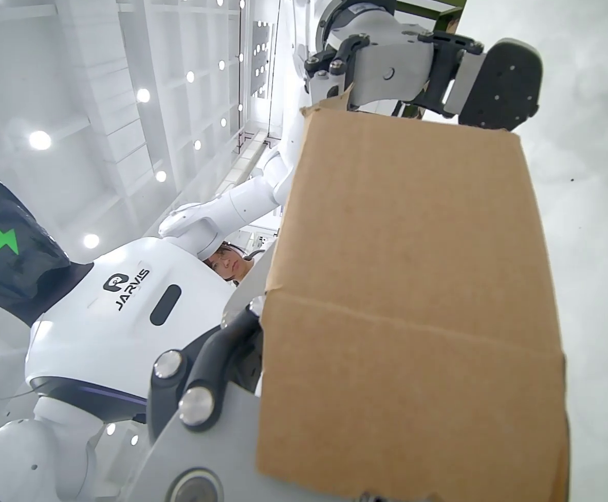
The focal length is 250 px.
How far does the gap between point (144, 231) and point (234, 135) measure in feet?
11.808

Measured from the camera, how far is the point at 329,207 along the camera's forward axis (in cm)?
7.2

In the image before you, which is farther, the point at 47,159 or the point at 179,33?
the point at 179,33

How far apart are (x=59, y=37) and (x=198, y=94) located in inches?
107.23

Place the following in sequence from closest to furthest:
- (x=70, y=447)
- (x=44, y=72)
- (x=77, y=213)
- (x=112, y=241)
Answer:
(x=70, y=447)
(x=44, y=72)
(x=77, y=213)
(x=112, y=241)

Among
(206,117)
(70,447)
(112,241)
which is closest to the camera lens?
(70,447)

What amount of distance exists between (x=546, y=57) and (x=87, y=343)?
2.187 feet

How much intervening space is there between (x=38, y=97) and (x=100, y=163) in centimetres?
119.5

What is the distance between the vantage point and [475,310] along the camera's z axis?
5.8 cm

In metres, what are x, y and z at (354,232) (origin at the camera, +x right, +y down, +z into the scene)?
(0.014, -0.005, 0.068)

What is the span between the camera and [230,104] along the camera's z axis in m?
6.282

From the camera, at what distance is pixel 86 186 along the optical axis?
3.674m

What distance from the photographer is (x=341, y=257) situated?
0.064 metres

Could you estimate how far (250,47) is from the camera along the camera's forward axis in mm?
5814

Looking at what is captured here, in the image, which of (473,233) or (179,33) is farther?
(179,33)

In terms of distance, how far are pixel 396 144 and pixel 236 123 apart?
25.500ft

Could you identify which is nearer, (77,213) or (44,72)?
(44,72)

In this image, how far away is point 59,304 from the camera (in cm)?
34.2

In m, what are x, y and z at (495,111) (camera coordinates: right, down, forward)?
(0.121, -0.088, 0.143)

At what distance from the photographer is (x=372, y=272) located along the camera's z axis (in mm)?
63

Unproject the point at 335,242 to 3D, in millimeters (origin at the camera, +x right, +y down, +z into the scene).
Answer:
(8, -2, 67)

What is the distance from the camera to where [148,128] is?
4.522 meters

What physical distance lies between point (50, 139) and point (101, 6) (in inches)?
82.02
